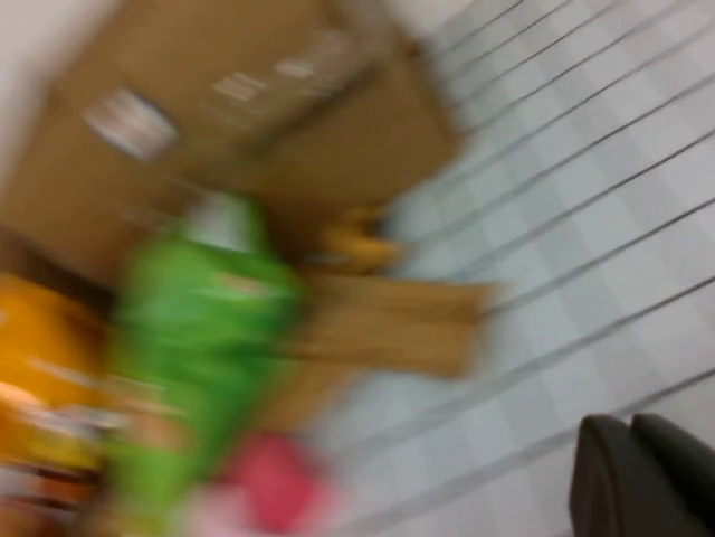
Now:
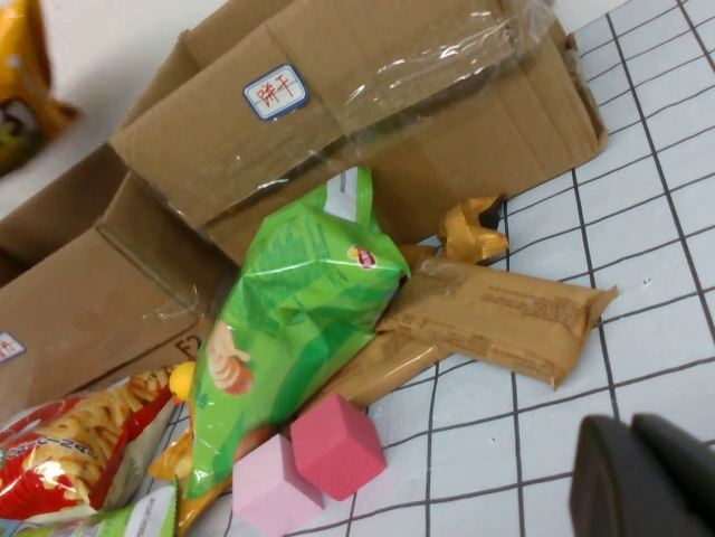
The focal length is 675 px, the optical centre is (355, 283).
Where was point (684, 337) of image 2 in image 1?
[569, 317]
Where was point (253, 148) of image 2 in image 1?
[132, 189]
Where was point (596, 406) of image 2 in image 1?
[498, 398]
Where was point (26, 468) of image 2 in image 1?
out of view
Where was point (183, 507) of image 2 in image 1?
out of view
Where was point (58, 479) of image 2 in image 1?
out of view
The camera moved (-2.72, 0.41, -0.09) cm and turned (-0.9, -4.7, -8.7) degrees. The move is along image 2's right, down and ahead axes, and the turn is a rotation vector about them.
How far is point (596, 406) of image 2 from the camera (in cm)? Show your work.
In image 1: (498, 398)
Lens distortion: small
Corrected for the turn = (498, 398) rotated by (0.9, 4.7, 8.7) degrees = (538, 414)
Disparity in x = 538 − 596 = -58 px
Pixels from centre = 538 − 355 = 183 px
Depth = (focal length × move right − pixels from centre × move ahead) ÷ disparity = (675 × (-2.72) − 183 × (-0.09)) ÷ (-58) = (-1836 − (-16.47)) ÷ (-58) = -1819.53 ÷ (-58) = 31.4 cm
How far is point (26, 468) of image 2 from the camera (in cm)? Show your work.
In image 1: out of view, so can't triangulate
Depth ≈ 44.3 cm
